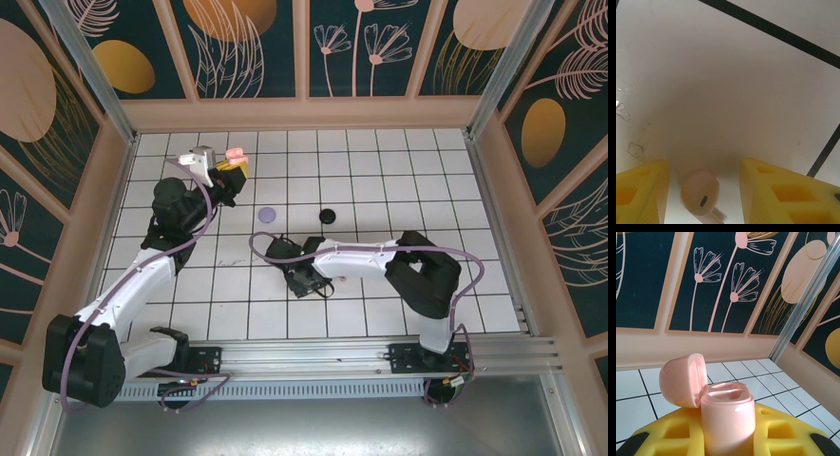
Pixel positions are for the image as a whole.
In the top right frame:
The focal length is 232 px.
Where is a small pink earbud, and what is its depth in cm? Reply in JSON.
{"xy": [700, 194], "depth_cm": 8.8}
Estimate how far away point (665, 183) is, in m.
0.087
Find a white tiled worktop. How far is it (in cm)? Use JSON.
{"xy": [716, 31], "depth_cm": 8.0}
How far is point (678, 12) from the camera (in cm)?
7.8
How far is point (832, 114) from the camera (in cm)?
9.2
